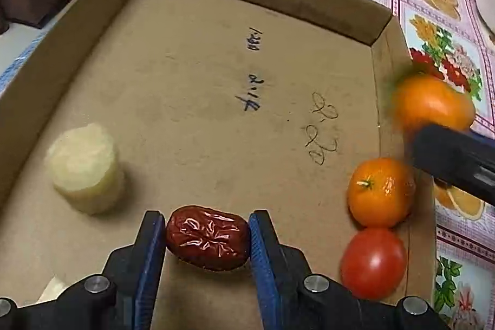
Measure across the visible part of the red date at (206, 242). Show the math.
True size ≈ 2.1 cm
Endpoints: (201, 267), (215, 210)
Size in the image = √((215 − 201)² + (267 − 210)²) = 59 px
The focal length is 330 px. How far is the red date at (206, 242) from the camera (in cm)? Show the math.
Distance = focal length × true size / size in the image = 330 × 2.1 / 59 = 11.7 cm
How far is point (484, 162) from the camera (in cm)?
8.3
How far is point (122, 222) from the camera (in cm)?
14.7
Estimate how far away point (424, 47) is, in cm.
25.6
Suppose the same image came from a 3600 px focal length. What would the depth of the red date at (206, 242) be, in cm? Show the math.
Distance = focal length × true size / size in the image = 3600 × 2.1 / 59 = 128.1 cm
